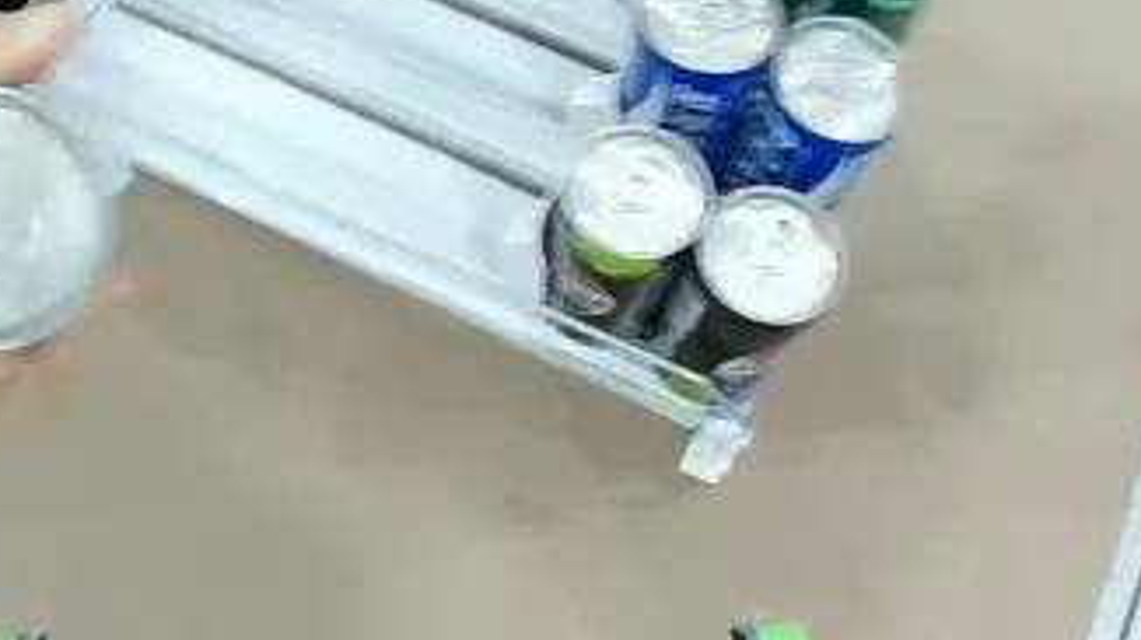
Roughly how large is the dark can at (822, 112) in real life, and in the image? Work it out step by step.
Physical size ~ 6.8 cm
Edge pixels: (788, 187), (864, 25)
Size in the image = sqrt((864 - 788)**2 + (187 - 25)**2) = 179 px
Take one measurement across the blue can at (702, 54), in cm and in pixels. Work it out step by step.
Physical size ~ 4.7 cm
Edge pixels: (640, 25), (757, 80)
Size in the image = sqrt((757 - 640)**2 + (80 - 25)**2) = 129 px
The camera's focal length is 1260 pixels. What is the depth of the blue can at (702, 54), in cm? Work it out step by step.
Depth = focal length * physical size / size in the image = 1260 * 4.7 / 129 = 45.9 cm
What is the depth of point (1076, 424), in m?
0.526
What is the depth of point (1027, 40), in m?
0.596
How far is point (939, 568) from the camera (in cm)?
50.8
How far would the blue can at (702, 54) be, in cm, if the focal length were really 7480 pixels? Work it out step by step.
Depth = focal length * physical size / size in the image = 7480 * 4.7 / 129 = 272.5 cm
